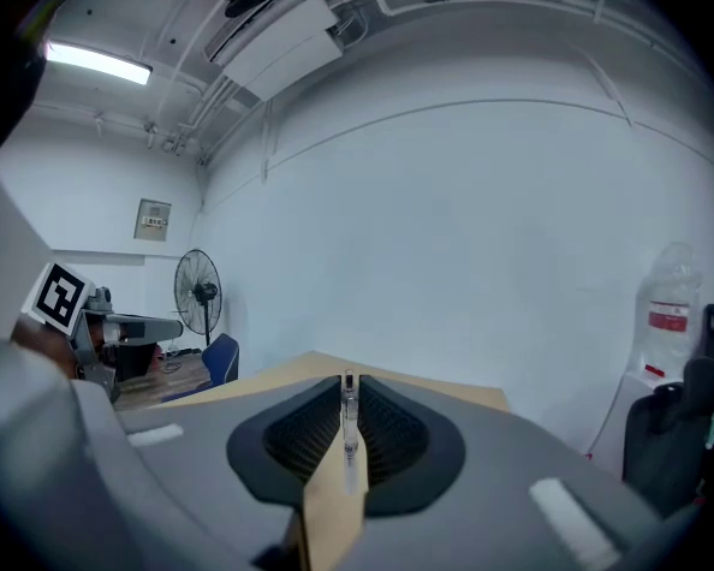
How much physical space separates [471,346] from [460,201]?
23.81 inches

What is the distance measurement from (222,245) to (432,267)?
1.95 m

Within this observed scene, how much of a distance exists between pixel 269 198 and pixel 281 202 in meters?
0.17

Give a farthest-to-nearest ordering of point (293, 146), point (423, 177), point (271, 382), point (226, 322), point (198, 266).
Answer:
point (226, 322)
point (198, 266)
point (293, 146)
point (423, 177)
point (271, 382)

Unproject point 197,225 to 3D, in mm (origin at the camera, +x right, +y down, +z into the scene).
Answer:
(-2265, -870, 2018)

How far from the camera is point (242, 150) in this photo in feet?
5.08

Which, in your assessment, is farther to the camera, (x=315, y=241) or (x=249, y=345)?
(x=249, y=345)

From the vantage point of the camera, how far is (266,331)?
1242mm

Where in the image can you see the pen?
(350, 420)

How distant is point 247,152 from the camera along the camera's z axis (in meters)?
1.49

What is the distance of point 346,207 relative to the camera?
3.038 ft

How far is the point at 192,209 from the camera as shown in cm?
195.1

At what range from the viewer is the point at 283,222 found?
1.16 metres

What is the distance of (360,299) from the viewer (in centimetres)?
88.9

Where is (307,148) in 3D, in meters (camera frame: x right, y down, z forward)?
(-0.344, -0.966, 1.079)

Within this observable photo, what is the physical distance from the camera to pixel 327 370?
2.567 ft

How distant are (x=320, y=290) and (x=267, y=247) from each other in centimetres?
59.2
